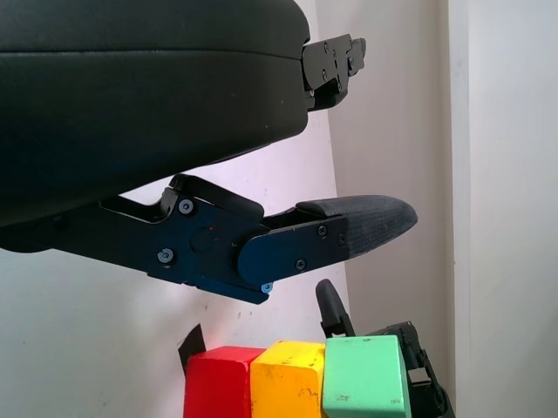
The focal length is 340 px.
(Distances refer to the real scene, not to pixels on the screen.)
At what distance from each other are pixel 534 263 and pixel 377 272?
209 millimetres

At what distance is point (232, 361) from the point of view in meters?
0.196

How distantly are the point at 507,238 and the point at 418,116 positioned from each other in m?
0.210

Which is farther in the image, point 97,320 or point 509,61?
point 509,61

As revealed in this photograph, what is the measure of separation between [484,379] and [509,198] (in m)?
0.284

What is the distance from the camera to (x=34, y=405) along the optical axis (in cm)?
12.4

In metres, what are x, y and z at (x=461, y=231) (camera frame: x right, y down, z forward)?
(0.236, 0.033, 0.437)

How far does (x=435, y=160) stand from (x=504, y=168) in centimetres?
9.1

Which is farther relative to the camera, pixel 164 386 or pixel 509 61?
pixel 509 61

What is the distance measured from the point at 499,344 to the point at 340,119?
1.326ft

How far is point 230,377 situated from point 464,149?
1.235ft

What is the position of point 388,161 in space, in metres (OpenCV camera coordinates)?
(0.148, -0.059, 0.459)

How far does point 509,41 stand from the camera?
40.7 cm

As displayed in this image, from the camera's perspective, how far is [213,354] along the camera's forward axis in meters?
0.209

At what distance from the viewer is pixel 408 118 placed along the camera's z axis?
1.439 ft

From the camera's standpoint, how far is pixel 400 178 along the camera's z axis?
0.461 m

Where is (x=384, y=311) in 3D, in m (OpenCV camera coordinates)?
(0.162, 0.161, 0.519)

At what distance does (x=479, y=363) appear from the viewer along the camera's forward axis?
512mm

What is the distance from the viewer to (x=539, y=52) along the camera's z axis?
404mm

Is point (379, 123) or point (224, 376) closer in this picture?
point (224, 376)

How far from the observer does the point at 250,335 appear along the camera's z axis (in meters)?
0.266
